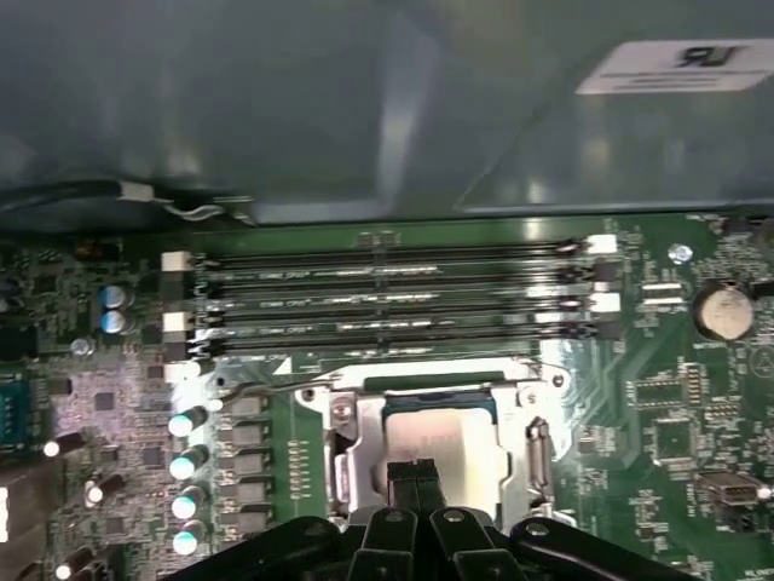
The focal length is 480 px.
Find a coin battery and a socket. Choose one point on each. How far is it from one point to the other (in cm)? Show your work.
Coin battery: at (725, 310), depth ≈ 18.1 cm
Socket: at (442, 450), depth ≈ 17.2 cm
Offset across the image ≈ 12.0 cm
Depth offset = 18.1 − 17.2 = 0.9 cm
Straight-line distance = √(offset across the image² + depth offset²) = √(12.0² + 0.9²) = 12.0 cm
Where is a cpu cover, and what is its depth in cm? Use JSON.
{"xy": [352, 418], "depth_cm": 17.5}
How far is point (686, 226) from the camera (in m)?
0.187
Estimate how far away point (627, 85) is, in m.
0.080
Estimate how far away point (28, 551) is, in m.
0.163
